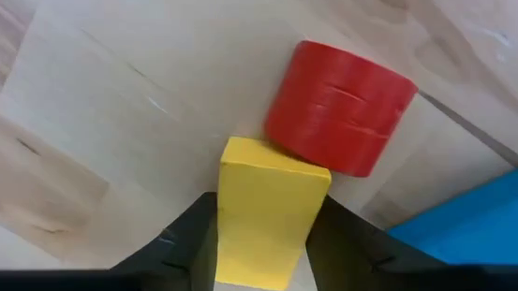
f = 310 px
Seen through the back of a slide of this image, which side holds the blue block at pixel (473, 218), left or right?
left
A tray lid slides in from the camera's right side. Which is hidden last: the blue block at pixel (473, 218) or the red cylinder at pixel (342, 107)?
the red cylinder
Dragging the red cylinder at pixel (342, 107) to the right in the image: toward the centre or away from the centre?
away from the centre
